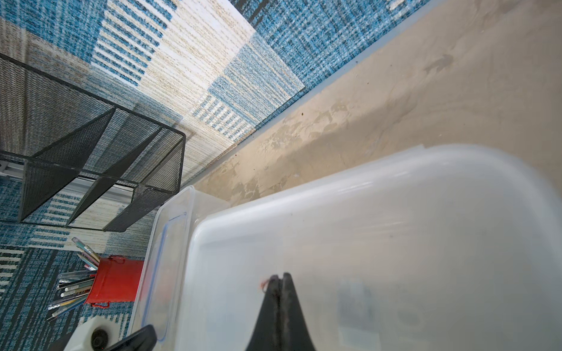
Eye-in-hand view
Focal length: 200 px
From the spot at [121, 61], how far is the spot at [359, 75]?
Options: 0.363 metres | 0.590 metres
0.363 metres
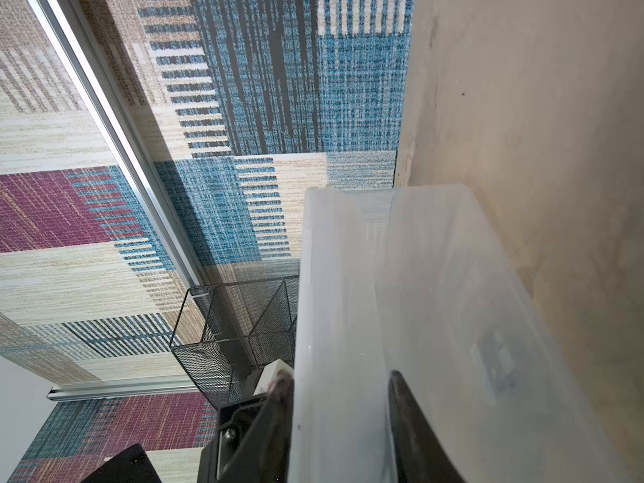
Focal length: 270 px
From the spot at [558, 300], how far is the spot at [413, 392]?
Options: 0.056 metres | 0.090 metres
0.090 metres
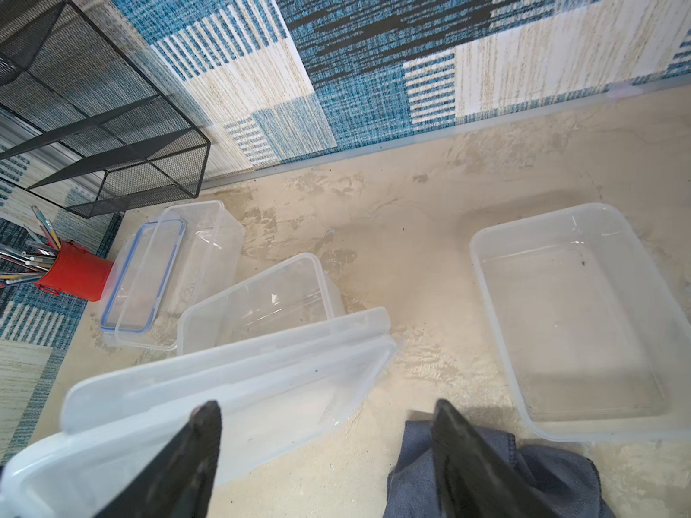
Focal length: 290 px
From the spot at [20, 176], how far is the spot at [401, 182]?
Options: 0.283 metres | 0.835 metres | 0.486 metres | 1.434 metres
0.835 metres
